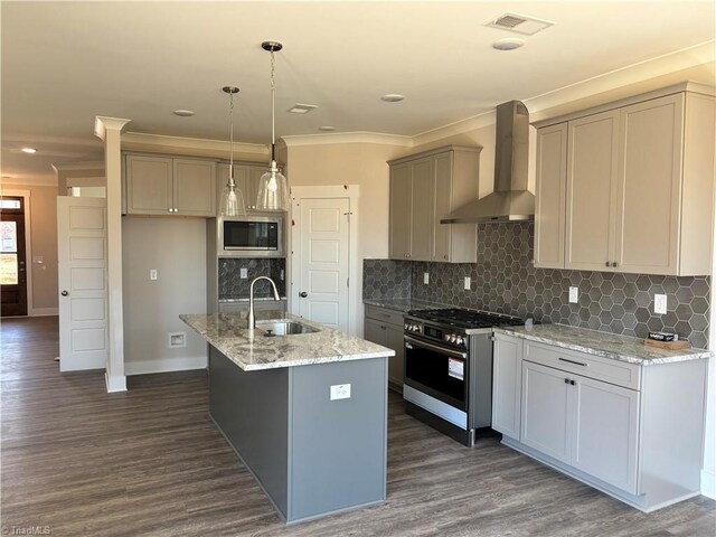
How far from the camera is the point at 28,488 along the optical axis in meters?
3.45

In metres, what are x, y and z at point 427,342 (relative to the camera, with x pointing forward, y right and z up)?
(4.65, 0.59, -0.63)

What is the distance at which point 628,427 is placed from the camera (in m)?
3.19

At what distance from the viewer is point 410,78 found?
4.03 m

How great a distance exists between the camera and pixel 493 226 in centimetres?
507

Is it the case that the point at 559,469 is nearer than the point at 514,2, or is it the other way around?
the point at 514,2

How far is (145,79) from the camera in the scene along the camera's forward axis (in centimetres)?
411

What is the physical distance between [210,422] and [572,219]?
3371 mm

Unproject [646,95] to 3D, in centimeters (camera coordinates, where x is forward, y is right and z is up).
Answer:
(329, 174, 104)

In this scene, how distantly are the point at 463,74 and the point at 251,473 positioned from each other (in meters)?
3.15

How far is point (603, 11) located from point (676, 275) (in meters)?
1.55

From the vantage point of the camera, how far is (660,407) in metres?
3.18

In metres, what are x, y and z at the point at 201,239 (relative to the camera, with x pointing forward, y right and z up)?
(6.76, -1.93, 0.35)

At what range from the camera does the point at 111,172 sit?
5.57 metres

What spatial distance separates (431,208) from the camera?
18.0 feet

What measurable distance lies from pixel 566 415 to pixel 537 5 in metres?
2.49

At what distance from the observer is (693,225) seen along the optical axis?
3.19 meters

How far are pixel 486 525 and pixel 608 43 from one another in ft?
9.48

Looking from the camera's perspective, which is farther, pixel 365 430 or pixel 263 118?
pixel 263 118

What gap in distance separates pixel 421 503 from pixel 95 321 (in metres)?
4.90

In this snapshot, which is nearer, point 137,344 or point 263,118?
point 263,118

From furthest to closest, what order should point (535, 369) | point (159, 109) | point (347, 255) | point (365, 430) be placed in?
point (347, 255)
point (159, 109)
point (535, 369)
point (365, 430)

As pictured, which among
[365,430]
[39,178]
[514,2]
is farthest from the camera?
[39,178]
